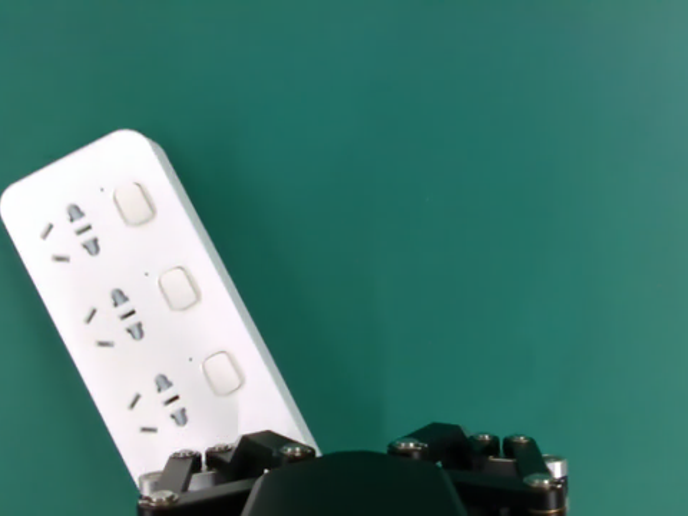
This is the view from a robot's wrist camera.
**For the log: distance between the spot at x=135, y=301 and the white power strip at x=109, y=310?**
0.5 inches

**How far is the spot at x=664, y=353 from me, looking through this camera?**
12.3 inches

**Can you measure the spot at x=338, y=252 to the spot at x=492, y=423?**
4.4 inches

